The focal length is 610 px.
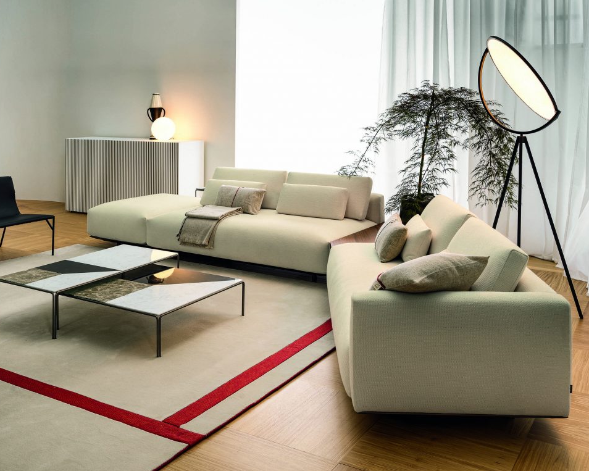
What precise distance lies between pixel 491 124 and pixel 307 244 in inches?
75.4

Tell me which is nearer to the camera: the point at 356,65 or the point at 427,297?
the point at 427,297

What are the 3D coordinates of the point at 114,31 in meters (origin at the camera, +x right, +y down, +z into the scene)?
(-2.25, -2.56, 7.58)

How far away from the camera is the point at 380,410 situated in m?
2.34

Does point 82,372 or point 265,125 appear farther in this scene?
point 265,125

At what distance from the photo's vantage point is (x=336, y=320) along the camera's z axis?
2.95m

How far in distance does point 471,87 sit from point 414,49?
0.66 metres

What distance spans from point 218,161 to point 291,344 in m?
4.25

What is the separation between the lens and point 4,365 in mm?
2962

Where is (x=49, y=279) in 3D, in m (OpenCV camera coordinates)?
(-1.43, 0.26, 3.55)

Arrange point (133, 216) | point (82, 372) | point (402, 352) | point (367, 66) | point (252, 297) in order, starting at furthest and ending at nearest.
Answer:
point (367, 66) → point (133, 216) → point (252, 297) → point (82, 372) → point (402, 352)

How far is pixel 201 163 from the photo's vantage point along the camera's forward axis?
723 cm

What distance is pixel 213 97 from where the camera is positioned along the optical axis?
7.09 meters

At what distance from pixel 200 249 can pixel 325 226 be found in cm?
104

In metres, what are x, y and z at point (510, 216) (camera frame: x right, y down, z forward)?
(2.01, -0.17, 5.64)

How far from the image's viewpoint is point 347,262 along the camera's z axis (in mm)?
3702

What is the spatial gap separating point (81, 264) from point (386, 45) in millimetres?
3692

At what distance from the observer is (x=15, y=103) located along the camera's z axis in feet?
25.3

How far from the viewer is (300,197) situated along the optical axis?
5.14 m

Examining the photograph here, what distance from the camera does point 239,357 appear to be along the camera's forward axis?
3124 mm

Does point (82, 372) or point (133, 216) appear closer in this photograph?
point (82, 372)

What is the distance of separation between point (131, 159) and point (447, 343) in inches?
220

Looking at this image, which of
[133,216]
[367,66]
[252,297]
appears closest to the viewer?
[252,297]
